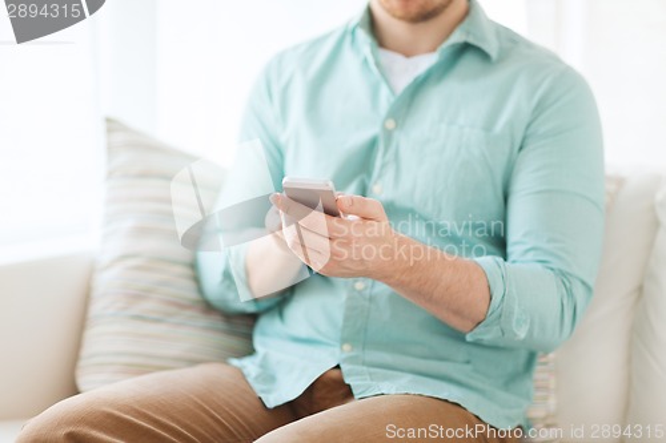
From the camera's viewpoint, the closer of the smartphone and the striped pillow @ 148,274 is the smartphone.
